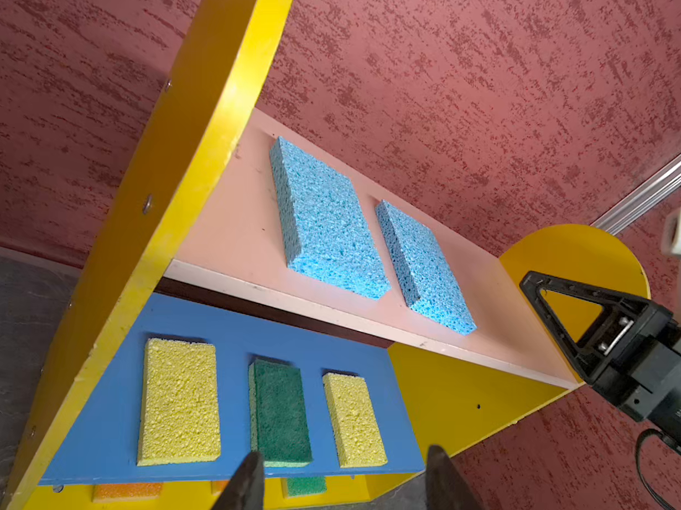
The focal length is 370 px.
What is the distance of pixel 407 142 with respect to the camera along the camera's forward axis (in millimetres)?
556

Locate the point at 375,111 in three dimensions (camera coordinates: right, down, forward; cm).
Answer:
(4.8, -18.3, 51.2)

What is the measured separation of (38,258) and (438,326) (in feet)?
1.915

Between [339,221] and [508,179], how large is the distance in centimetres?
49.0

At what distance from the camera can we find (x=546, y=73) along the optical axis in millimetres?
524

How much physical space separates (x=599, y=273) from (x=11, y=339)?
0.746 metres

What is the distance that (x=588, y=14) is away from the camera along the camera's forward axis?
47.7cm

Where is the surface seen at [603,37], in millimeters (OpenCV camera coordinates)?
(359, -278, 505)

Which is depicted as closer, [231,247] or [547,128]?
[231,247]

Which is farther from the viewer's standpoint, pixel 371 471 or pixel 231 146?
pixel 371 471

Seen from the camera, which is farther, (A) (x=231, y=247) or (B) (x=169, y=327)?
(B) (x=169, y=327)

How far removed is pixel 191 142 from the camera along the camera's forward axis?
0.152 meters

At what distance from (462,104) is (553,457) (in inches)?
26.78

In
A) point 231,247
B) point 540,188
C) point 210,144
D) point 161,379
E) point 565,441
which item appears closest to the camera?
point 210,144

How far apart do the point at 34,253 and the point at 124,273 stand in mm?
522

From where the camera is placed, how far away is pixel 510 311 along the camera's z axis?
454 mm

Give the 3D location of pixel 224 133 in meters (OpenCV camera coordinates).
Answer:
(-0.044, -0.043, 0.141)

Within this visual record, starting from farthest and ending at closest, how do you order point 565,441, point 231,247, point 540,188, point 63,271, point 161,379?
point 565,441 > point 540,188 > point 63,271 > point 161,379 > point 231,247

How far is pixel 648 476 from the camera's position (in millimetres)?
638

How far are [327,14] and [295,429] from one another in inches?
17.88

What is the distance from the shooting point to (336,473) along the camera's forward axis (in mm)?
479

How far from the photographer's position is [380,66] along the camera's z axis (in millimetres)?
471

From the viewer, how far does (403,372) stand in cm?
67.0
